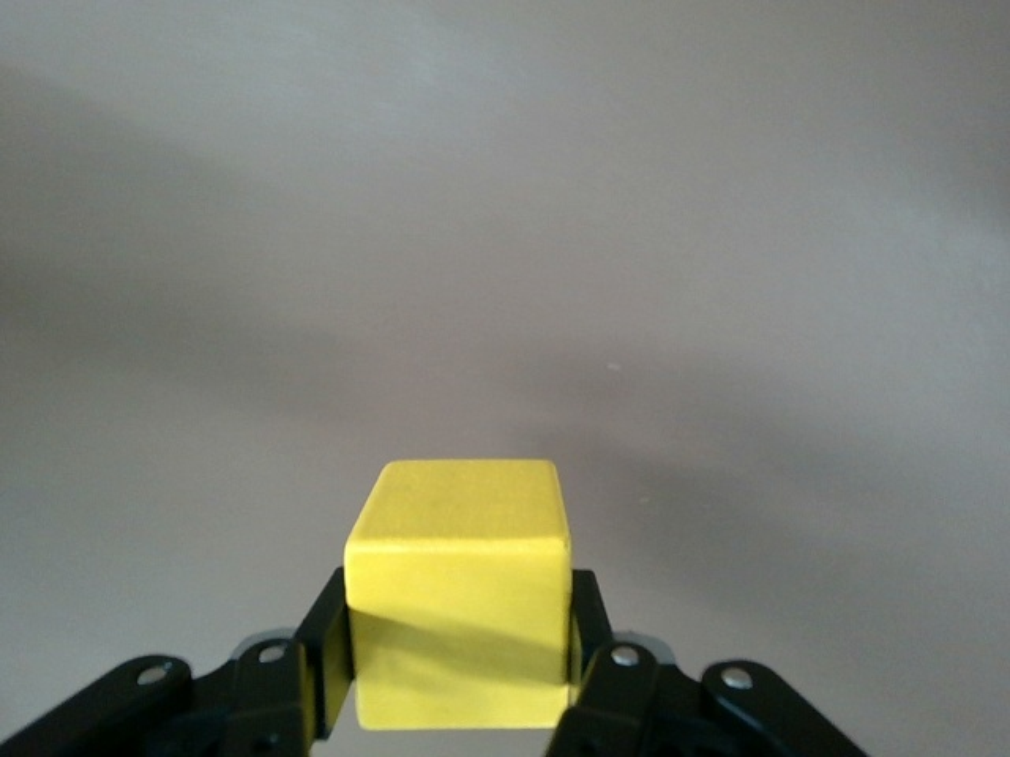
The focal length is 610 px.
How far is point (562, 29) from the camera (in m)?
0.30
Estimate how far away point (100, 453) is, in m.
0.39
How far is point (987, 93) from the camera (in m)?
0.30
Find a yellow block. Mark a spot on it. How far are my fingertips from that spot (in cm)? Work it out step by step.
Where the fingertips would meet: pixel (468, 603), depth ≈ 16.4 cm
Yellow block: pixel (458, 592), depth ≈ 13.1 cm
Forward = object depth − fingertip depth = 13.1 − 16.4 = -3.3 cm
Right of the fingertips ≈ 0.0 cm
Down from the fingertips ≈ -1.4 cm
Distance = √(forward² + right² + down²) = √((-3.3)² + 0.0² + (-1.4)²) = 3.6 cm
